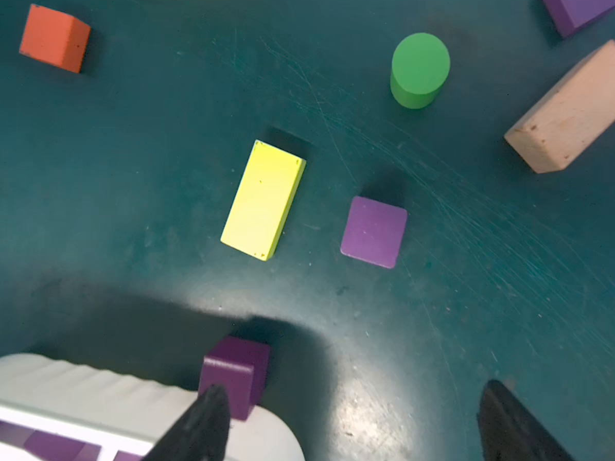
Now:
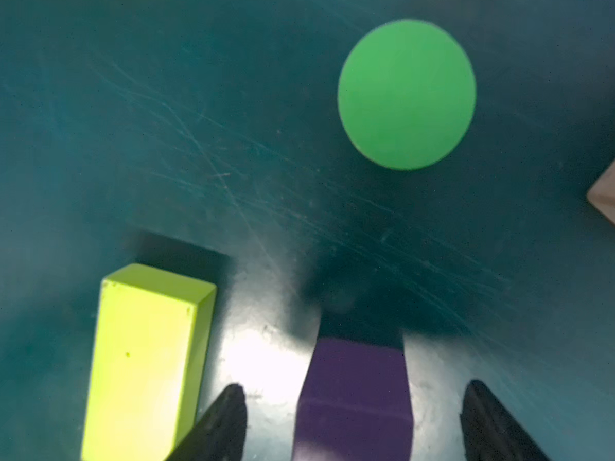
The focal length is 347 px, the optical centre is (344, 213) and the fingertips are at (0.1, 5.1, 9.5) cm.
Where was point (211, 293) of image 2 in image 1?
[304, 162]
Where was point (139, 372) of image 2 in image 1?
[263, 192]
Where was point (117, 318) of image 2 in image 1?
[258, 161]
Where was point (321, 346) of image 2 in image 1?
[360, 196]
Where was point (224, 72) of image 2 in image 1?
[329, 51]
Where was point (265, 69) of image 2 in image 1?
[351, 52]
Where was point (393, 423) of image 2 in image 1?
[396, 213]
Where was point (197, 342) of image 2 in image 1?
[296, 184]
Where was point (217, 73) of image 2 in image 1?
[326, 51]
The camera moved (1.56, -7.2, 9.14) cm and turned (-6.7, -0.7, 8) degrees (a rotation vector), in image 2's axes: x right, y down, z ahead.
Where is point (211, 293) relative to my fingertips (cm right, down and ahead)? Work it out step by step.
Same point in image 1: (304, 162)
Lens distortion: small
With the camera's turn undone = (304, 162) rotated by (6.7, 0.7, -8) degrees = (298, 126)
Disparity in y = 126 - 293 = -167 px
Pixels from centre = 126 - 213 = -87 px
Depth = (focal length * move down - pixels from centre * move ahead) / disparity = (347 * (-7.2) - (-87) * 9.14) / (-167) = (-2498.4 - (-795.18)) / (-167) = -1703.22 / (-167) = 10.2 cm
Right of the camera ≈ -3.9 cm
Down from the camera ≈ 2.2 cm
From the fingertips = (right, down, depth) - fingertips = (-3.9, 2.2, 10.2) - (0.1, 5.1, 9.5) = (-4.0, -2.9, 0.7) cm
Between the fingers? no
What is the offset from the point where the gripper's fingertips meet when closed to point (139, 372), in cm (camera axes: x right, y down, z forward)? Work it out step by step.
Same point in image 1: (263, 192)
Lens distortion: small
With the camera's turn undone = (263, 192) rotated by (6.7, 0.7, -8) degrees = (261, 162)
Disparity in y = 162 - 372 = -210 px
Pixels from centre = 162 - 213 = -51 px
Depth = (focal length * move down - pixels from centre * move ahead) / disparity = (347 * (-7.2) - (-51) * 9.14) / (-210) = (-2498.4 - (-466.14)) / (-210) = -2032.26 / (-210) = 9.7 cm
Right of the camera ≈ -5.8 cm
Down from the camera ≈ 4.2 cm
From the fingertips = (right, down, depth) - fingertips = (-5.8, 4.2, 9.7) - (0.1, 5.1, 9.5) = (-5.9, -0.9, 0.2) cm
Between the fingers? no
